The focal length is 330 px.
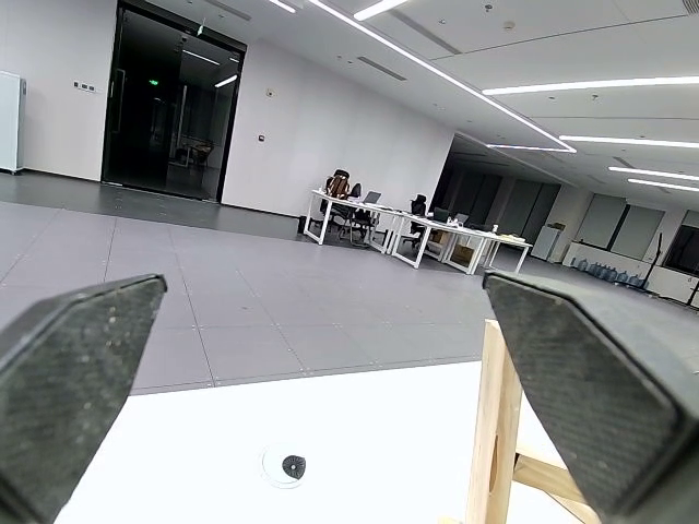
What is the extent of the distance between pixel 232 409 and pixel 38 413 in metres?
0.42

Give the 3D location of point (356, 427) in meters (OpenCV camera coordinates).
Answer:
(0.015, 0.216, 0.470)

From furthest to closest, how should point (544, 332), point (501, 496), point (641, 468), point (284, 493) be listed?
point (284, 493) > point (501, 496) > point (544, 332) > point (641, 468)

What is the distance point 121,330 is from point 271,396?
438 millimetres

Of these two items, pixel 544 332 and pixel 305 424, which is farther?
pixel 305 424

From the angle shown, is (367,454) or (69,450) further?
(367,454)

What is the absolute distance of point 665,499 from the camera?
0.05 m

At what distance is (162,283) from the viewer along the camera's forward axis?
93 millimetres

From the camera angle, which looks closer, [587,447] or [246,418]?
[587,447]

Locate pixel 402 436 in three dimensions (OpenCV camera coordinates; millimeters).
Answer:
(82, 233, 478)

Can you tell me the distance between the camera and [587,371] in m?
0.06

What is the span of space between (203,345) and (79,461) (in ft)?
5.88

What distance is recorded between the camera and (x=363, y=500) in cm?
36.2

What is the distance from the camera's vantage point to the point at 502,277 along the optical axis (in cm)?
8.7

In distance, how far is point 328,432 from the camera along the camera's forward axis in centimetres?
44.5

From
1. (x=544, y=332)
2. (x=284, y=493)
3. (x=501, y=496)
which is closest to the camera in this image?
(x=544, y=332)

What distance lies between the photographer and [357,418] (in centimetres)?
48.8

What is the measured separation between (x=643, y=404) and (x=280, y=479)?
38.5 centimetres

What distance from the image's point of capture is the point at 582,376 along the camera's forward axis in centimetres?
6.1

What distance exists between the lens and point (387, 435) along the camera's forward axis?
47.3cm

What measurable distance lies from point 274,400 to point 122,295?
43.7 cm

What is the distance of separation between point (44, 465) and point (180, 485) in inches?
13.29

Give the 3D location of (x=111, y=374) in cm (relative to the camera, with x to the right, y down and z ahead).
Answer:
(-5.2, 2.2, 7.4)
